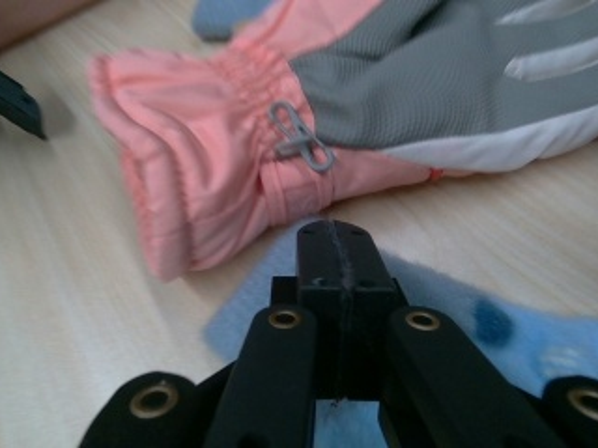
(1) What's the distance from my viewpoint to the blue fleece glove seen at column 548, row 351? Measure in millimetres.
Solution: Looks like 119 mm.
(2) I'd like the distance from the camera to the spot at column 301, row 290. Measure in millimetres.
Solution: That's 76 mm.
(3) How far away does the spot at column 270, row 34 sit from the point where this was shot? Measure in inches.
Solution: 5.9 in or so.
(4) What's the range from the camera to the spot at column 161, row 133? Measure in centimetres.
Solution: 11.4 cm from the camera.
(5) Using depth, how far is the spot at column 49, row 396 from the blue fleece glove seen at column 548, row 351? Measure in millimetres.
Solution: My estimate is 159 mm.
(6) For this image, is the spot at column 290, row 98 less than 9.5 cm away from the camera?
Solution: No
